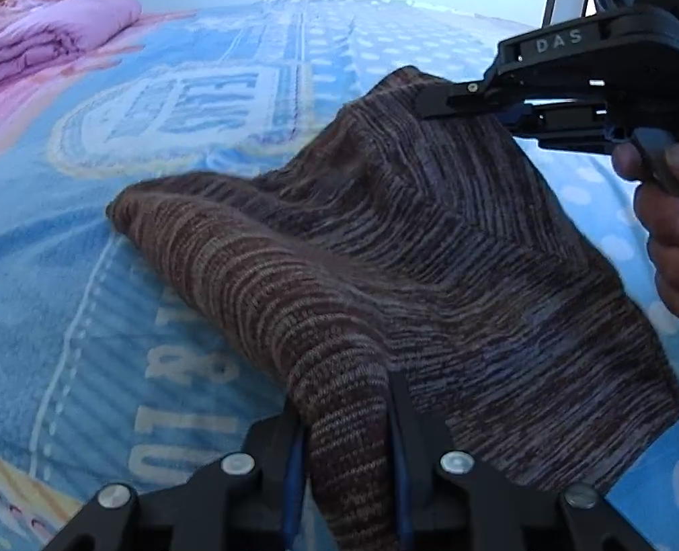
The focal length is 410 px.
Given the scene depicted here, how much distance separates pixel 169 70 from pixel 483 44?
0.649 metres

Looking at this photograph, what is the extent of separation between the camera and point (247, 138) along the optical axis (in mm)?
357

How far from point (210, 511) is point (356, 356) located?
5.6 centimetres

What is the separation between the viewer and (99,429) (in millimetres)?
146

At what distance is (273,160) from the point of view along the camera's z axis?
32.3 cm

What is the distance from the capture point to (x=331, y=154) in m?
0.216

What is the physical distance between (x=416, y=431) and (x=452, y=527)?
0.028 m

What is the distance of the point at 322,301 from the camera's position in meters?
0.118

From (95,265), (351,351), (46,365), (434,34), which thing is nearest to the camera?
(351,351)

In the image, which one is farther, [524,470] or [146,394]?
[146,394]

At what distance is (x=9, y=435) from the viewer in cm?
13.4

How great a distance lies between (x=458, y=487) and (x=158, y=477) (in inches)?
4.78

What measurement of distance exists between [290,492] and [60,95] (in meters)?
0.668

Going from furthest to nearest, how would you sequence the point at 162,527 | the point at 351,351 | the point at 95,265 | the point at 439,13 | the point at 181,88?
the point at 439,13 > the point at 181,88 > the point at 95,265 > the point at 351,351 > the point at 162,527

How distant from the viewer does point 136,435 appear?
14.7 centimetres

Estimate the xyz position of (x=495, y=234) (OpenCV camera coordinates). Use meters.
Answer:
(0.073, -0.019, 0.184)

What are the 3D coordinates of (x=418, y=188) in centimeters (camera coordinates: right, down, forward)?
(3.7, -4.1, 19.1)

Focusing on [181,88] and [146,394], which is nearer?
[146,394]

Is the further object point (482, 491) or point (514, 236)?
point (514, 236)

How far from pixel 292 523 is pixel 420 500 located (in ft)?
0.081

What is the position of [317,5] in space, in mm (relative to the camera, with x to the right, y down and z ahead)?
(-67, -794, 1023)

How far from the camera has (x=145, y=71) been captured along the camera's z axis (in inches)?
20.98

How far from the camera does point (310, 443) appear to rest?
9.4cm
